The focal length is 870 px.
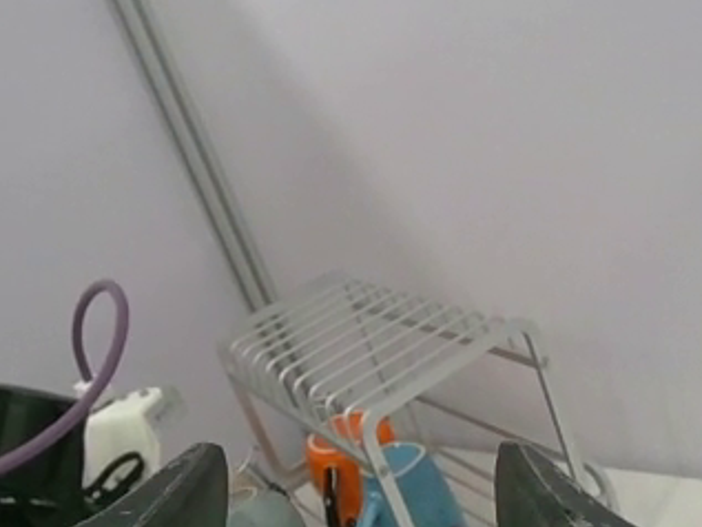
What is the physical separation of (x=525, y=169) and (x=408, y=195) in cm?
13.8

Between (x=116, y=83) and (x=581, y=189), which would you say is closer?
(x=581, y=189)

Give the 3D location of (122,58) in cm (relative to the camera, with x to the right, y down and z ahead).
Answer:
(-24.1, -21.5, 94.9)

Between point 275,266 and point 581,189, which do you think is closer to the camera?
point 581,189

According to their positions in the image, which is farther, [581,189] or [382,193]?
[382,193]

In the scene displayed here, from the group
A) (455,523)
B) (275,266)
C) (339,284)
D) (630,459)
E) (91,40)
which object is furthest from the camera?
(275,266)

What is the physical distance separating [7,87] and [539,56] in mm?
509

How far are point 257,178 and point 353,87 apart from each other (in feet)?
0.634

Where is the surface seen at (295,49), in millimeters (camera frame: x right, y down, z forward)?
(-52, -201, 848)

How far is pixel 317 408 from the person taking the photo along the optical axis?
638 mm

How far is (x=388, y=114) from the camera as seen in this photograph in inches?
31.78

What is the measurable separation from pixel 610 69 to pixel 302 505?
0.501 m

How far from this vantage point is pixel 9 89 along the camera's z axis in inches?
34.00

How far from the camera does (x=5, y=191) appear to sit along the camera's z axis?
2.795ft

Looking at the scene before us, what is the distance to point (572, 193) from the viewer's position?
2.352 feet

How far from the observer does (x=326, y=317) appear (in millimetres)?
852

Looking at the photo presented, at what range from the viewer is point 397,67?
77.8 cm

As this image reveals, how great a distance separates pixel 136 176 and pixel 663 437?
60.0 centimetres

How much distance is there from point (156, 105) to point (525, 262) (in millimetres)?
451

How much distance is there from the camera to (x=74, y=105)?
2.976 ft

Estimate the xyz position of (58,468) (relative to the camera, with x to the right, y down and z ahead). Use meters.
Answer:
(-0.164, 0.115, 0.483)

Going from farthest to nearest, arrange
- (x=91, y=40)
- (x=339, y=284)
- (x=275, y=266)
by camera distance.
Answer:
1. (x=275, y=266)
2. (x=91, y=40)
3. (x=339, y=284)

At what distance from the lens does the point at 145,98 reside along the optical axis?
96.4 centimetres
